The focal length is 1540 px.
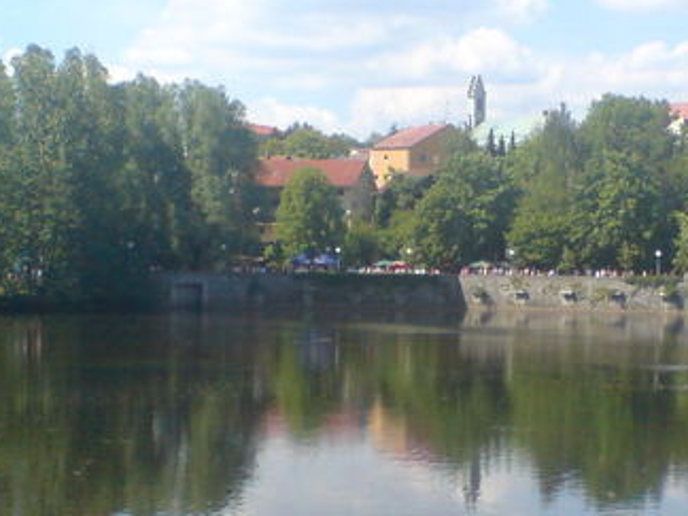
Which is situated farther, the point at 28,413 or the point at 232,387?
the point at 232,387

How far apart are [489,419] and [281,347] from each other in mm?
28916

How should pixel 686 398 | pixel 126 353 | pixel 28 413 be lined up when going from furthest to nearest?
pixel 126 353
pixel 686 398
pixel 28 413

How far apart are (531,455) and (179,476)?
7.06m

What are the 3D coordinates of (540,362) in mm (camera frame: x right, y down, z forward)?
(7186, 3809, 56036)

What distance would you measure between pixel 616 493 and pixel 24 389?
2041 cm

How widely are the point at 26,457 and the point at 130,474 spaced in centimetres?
263

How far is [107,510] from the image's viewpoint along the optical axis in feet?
72.9

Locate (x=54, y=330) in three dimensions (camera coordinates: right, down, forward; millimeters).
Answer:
(-13048, 3289, 70312)

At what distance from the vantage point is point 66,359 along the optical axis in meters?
51.6

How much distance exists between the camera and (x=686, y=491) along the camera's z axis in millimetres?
24891

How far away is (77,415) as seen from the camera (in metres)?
34.4

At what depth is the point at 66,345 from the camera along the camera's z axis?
5974cm

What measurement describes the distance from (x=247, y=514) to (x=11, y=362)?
2958 cm

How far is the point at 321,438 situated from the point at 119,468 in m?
6.54

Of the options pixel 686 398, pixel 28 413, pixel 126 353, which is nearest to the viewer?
pixel 28 413

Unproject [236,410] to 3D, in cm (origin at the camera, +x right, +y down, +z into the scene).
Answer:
(-257, 368, 3706)

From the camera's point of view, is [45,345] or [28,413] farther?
[45,345]

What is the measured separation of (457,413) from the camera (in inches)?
1469

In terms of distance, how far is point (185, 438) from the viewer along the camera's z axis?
31107mm

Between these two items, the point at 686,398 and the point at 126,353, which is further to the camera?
the point at 126,353

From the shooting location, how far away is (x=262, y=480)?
25.9 metres

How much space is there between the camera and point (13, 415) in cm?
3432
